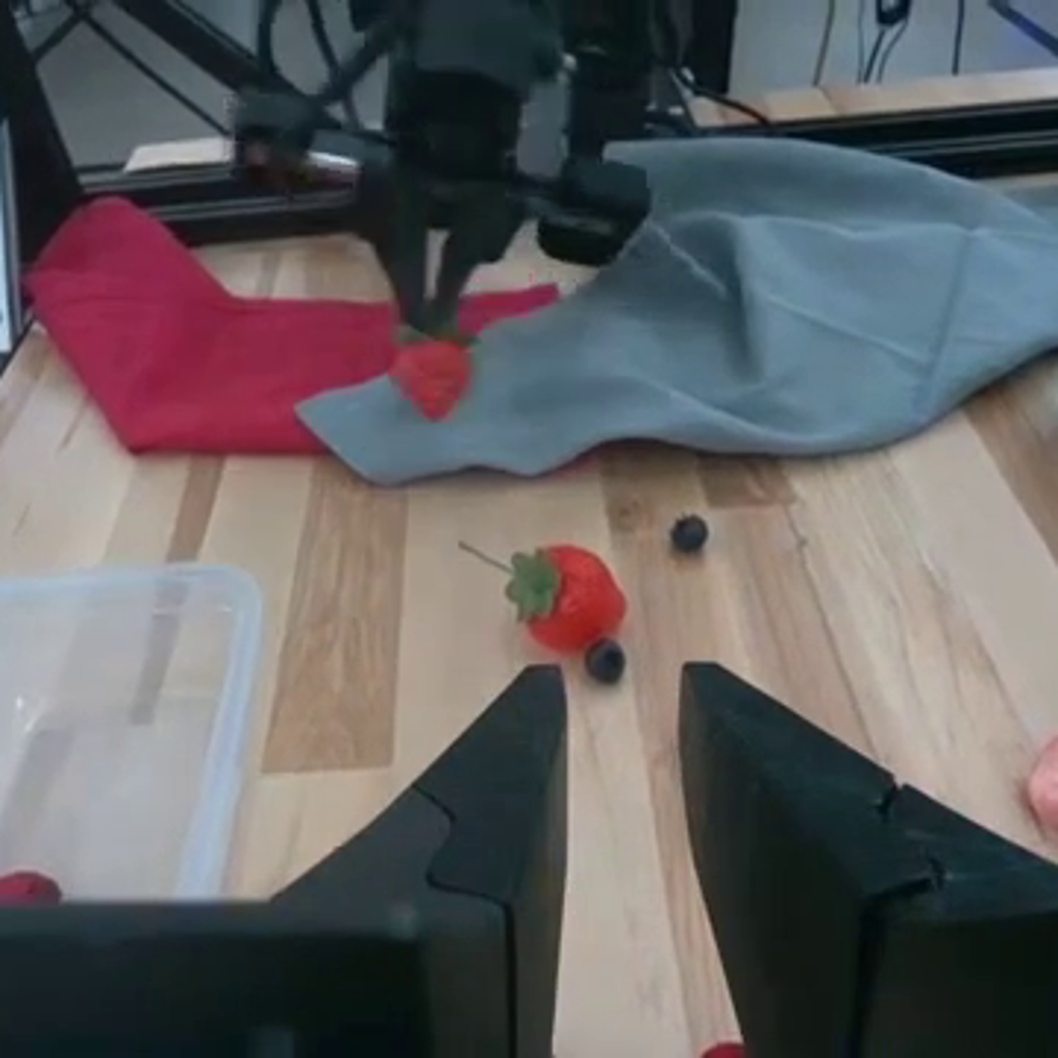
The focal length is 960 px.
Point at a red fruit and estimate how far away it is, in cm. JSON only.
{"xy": [565, 592], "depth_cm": 34.5}
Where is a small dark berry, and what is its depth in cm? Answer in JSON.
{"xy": [603, 659], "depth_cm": 34.6}
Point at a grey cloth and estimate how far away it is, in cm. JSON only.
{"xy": [839, 280], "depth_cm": 48.8}
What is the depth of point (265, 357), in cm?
50.3
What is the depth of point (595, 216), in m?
0.440
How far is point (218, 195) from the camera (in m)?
0.640
